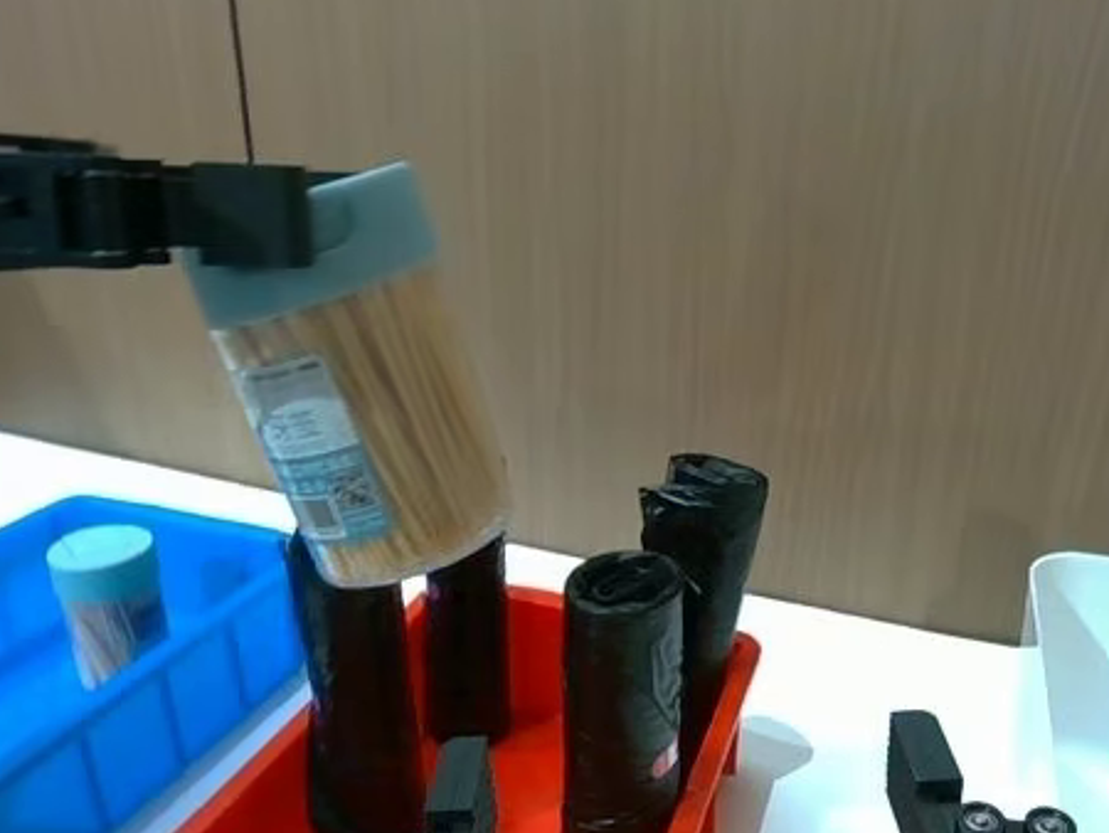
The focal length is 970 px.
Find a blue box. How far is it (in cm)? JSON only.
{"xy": [18, 767], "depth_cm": 37.2}
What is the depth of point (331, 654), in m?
0.37
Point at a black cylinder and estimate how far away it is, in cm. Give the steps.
Pixel: (627, 595)
Endpoints: (564, 751), (675, 753)
Size in pixels = √((675 - 564)² + (753 - 751)²) = 111 px
Actual size ≈ 4.1 cm
Depth = focal length × actual size / size in pixels = 970 × 4.1 / 111 = 35.8 cm
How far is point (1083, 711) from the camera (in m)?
0.50
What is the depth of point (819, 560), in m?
0.64
